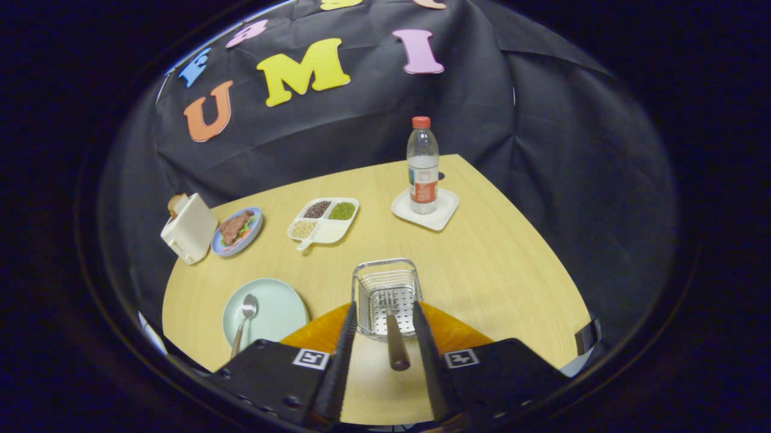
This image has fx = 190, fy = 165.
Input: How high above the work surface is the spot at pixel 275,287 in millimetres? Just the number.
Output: 19
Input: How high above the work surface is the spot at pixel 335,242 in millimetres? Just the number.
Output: 0
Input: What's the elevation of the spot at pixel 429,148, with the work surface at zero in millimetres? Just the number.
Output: 162
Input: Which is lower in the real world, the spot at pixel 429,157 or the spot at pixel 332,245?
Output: spot at pixel 332,245
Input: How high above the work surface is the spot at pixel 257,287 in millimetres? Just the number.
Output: 24
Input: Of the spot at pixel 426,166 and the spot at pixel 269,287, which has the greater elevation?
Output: spot at pixel 426,166
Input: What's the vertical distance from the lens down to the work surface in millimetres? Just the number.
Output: 284
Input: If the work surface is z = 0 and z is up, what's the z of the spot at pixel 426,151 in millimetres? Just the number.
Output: 157
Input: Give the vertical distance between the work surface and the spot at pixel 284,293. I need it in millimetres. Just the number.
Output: 16
